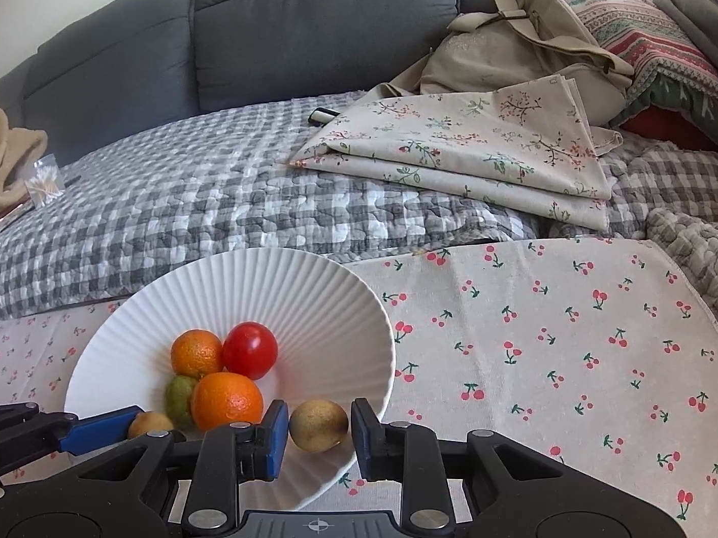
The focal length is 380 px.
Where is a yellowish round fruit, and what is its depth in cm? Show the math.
Location: (319, 425)
Opposite edges: (318, 399), (318, 452)
Size in pixels = 452 - 399 = 53 px
Actual size ≈ 1.9 cm
Distance = focal length · actual size / size in pixels = 380 · 1.9 / 53 = 13.6 cm
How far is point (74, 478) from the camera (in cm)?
6.1
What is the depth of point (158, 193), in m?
0.375
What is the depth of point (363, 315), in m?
0.228
